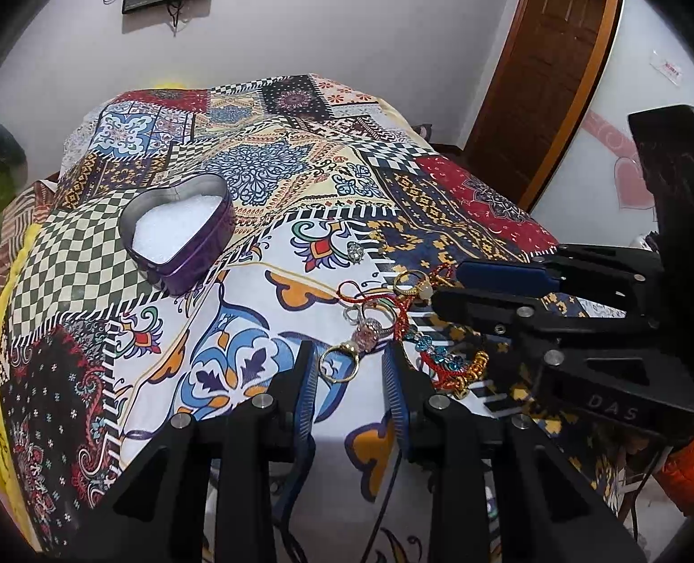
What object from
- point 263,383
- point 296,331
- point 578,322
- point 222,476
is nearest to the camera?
point 222,476

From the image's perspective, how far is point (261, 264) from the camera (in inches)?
6.18

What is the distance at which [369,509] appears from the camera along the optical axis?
0.237 feet

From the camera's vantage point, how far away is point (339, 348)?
0.128 m

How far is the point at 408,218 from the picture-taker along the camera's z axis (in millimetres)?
230

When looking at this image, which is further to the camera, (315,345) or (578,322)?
(315,345)

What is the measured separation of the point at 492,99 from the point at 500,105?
0.297 feet

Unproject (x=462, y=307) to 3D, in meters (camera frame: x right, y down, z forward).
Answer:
(0.054, 0.012, 0.121)

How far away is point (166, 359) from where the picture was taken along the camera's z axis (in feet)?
0.455

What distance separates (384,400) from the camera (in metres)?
0.109

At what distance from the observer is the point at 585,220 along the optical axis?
783 mm

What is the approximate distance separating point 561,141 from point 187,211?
4.138 ft

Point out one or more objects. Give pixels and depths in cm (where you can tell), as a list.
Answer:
- pink stone (369, 335): 13.4 cm
- gold ring (338, 363)
- pale bead (426, 291)
- wooden door (544, 81): 104.7 cm
- purple heart-shaped tin (180, 228): 18.0 cm
- small silver ring (354, 250)

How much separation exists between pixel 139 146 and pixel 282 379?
484 mm

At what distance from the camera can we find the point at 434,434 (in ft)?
0.221

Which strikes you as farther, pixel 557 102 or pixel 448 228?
pixel 557 102

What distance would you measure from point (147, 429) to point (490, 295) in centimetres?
18.4

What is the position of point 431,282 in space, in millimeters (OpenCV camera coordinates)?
(51, 1, 160)
